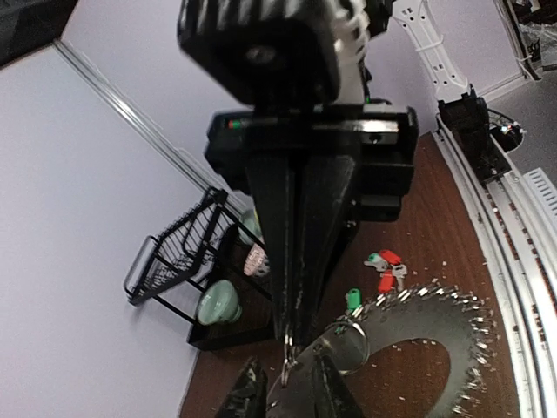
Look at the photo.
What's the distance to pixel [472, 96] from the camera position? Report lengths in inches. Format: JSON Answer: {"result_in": 16.0}
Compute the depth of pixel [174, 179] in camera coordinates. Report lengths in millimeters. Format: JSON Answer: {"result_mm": 896}
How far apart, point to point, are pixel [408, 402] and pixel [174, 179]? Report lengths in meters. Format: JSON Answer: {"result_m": 0.867}
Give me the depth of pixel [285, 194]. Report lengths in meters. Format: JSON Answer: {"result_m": 0.115}
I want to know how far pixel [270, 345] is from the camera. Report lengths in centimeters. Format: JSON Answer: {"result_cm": 55.8}
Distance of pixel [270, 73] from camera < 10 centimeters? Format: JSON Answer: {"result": true}
